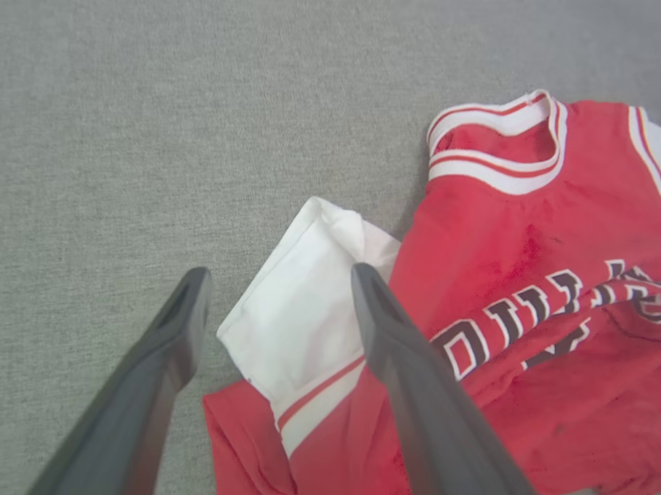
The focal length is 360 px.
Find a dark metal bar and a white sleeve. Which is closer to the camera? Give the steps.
Dark metal bar: pixel (470, 485), depth ~ 5.4 cm
White sleeve: pixel (289, 327), depth ~ 18.3 cm
Compare the depths: 5.4 < 18.3
Answer: dark metal bar
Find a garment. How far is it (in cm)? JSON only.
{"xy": [580, 273], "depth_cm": 17.9}
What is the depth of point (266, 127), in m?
0.217
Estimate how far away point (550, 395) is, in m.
0.171
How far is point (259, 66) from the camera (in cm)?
23.5
